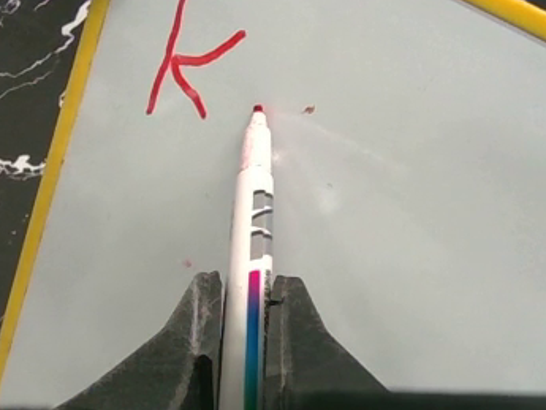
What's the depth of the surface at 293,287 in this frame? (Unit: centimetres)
roughly 13.3 centimetres
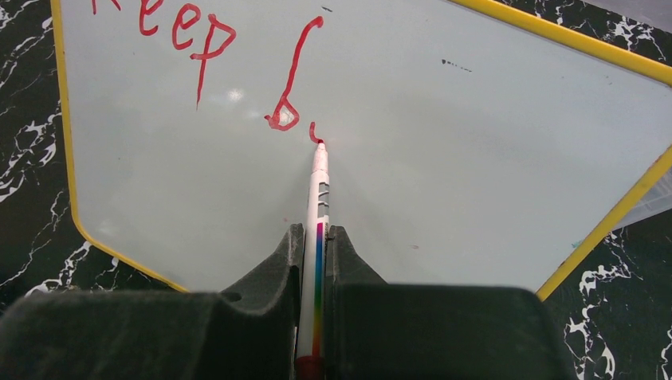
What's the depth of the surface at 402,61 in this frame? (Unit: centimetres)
roughly 17.2 centimetres
